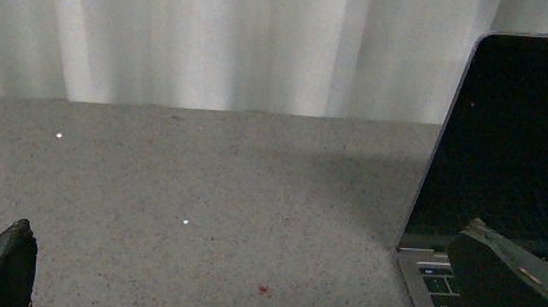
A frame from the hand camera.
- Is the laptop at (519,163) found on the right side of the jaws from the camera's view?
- Yep
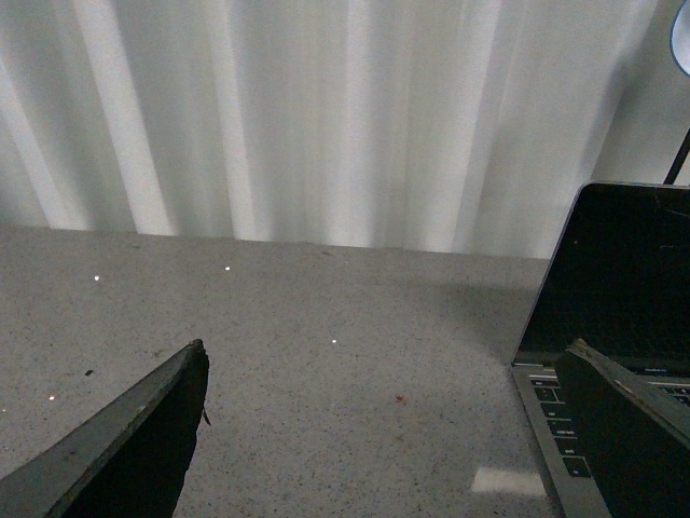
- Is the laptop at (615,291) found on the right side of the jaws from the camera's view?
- Yep
